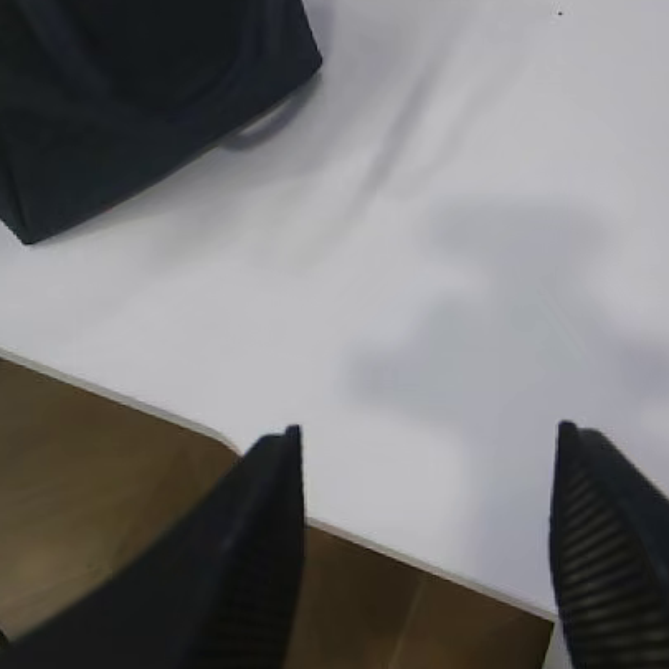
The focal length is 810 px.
Input: In gripper-forward terms, how far away is the bag seen at [68, 73] from the tips?
Output: 32.8cm
Input: Please say if the bag seen at [68, 73] is on the left or right of the tool.
Output: Left
Input: How much do I need to move up or down, in my own frame, to center the gripper on the bag seen at [68, 73]?
Output: 1.4cm up
